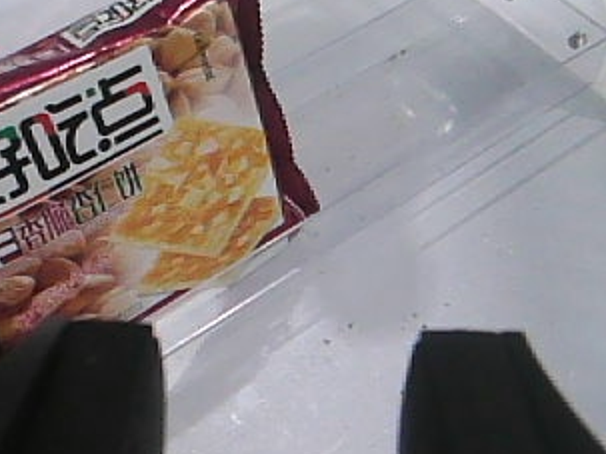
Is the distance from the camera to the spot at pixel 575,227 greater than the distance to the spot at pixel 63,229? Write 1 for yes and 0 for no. 1
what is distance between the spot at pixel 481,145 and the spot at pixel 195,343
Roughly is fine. 17cm.
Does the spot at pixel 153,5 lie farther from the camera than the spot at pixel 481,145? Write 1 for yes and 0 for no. 0
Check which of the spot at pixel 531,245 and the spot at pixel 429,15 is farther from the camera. The spot at pixel 429,15.
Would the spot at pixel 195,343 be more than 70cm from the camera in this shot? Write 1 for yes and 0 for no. 0
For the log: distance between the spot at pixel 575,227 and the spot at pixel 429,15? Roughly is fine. 15cm.
